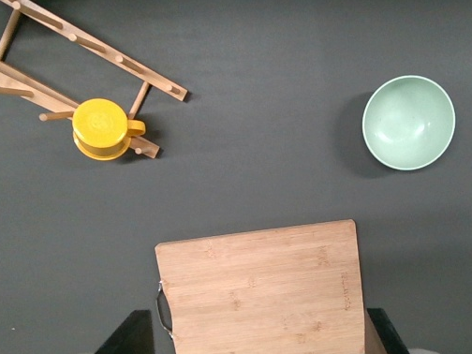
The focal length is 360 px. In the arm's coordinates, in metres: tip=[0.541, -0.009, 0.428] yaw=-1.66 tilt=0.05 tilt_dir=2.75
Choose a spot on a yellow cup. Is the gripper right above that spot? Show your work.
Yellow cup: at (104, 130)
Spot straight below the gripper: (280, 196)
Error right in the picture ≈ -0.229 m
Error up in the picture ≈ 0.108 m
Picture right, in the arm's axes = (cos(yaw), sin(yaw)) = (cos(-1.66), sin(-1.66)) = (-0.089, -0.996)
Picture up, in the arm's axes = (-sin(yaw), cos(yaw)) = (0.996, -0.089)
Move = error right × picture right + error up × picture up = -0.229 × (-0.089, -0.996) + 0.108 × (0.996, -0.089) = (0.128, 0.218) m
Goal = tip + move = (0.541, -0.009) + (0.128, 0.218) = (0.669, 0.209) m
Distance to move = √(0.128² + 0.218²) = 0.253 m
Lined up (within 0.02 m)? 0.253 ≥ 0.02, so no
